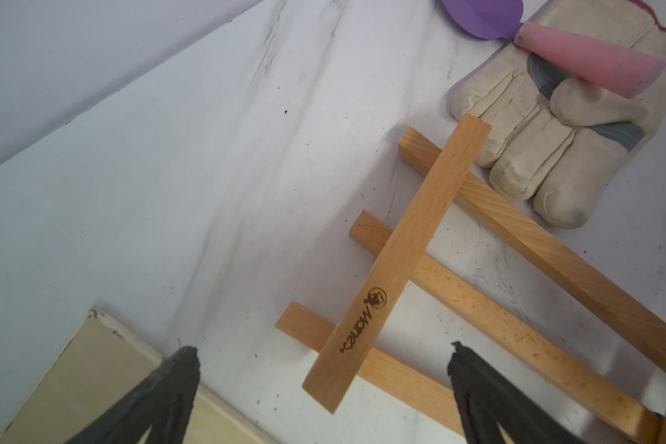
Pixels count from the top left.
distance from fingertips to the purple trowel at <623, 70>: 0.30 m
Euclidean distance to the glove at <567, 132> from fingertips: 0.26 m
